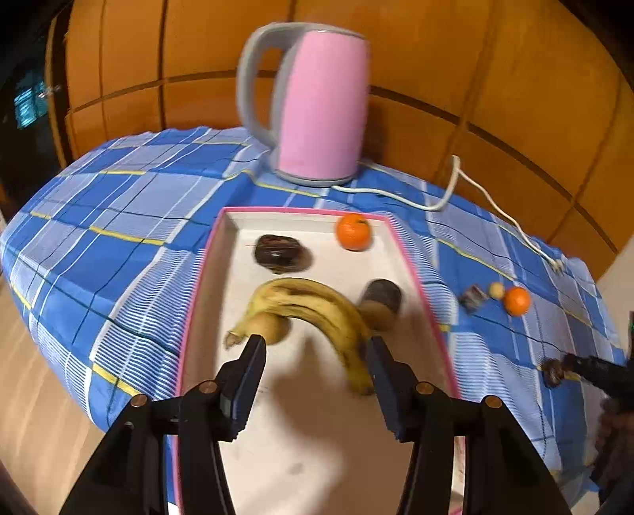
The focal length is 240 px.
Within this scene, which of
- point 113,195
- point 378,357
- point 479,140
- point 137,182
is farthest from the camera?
point 479,140

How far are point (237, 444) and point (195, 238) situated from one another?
21.3cm

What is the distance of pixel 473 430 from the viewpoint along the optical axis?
5.8 centimetres

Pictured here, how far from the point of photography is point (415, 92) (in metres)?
0.338

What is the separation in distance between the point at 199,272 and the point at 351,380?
5.54 inches

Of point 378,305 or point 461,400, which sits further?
point 378,305

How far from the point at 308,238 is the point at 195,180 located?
8.59 inches

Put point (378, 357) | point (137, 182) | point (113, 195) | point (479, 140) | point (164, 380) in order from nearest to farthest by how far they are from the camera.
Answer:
point (378, 357)
point (164, 380)
point (113, 195)
point (137, 182)
point (479, 140)

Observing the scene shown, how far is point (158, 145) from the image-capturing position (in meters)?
0.431

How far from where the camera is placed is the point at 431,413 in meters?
0.062

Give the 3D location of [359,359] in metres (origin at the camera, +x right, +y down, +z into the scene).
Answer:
(0.030, 0.056, 0.158)

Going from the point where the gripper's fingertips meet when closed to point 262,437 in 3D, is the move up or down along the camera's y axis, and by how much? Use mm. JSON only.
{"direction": "down", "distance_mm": 72}

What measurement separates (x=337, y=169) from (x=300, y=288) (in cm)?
22.2

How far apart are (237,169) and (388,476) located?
1.358 feet

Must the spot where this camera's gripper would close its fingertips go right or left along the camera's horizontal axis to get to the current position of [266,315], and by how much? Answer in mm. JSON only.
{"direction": "left", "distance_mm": 35}

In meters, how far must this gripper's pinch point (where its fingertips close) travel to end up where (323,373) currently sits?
0.055

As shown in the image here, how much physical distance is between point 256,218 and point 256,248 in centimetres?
5.9

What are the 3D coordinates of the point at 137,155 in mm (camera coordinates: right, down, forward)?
(-412, -281, 399)

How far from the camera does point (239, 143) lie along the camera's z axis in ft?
1.411

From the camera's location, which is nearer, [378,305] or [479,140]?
[378,305]

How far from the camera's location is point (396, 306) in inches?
7.26

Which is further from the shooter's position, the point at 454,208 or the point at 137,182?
the point at 454,208

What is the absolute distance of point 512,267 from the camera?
1.041 feet

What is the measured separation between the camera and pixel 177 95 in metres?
0.442

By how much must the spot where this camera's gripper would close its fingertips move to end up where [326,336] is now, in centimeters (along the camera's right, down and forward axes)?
(0.9, 1.2, 5.4)

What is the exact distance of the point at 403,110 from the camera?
1.233 feet

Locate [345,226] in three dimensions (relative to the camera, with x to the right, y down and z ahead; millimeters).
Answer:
(30, -51, 243)
